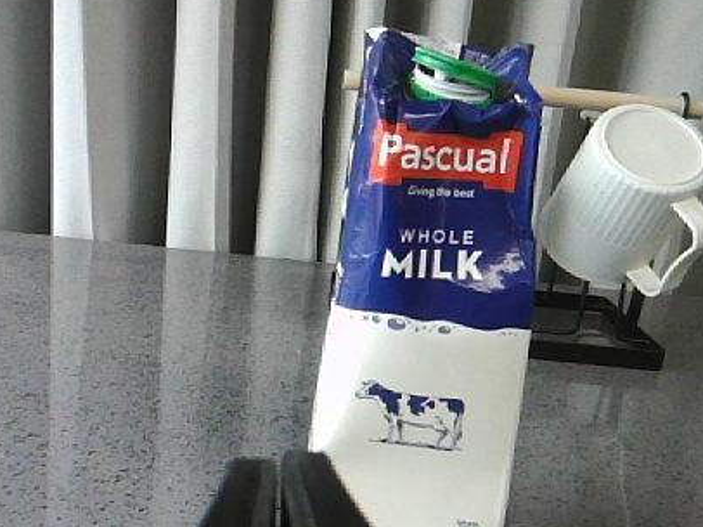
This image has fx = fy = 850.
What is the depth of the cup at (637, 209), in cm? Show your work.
Actual size ~ 11.2 cm
Opposite edges: (595, 281), (688, 125)
Apparent size = sqrt((688 - 595)**2 + (281 - 125)**2) = 182 px
Depth = focal length * actual size / apparent size = 850 * 11.2 / 182 = 52.3 cm
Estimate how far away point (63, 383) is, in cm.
48.0
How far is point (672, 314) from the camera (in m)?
0.71
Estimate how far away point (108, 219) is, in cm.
77.6
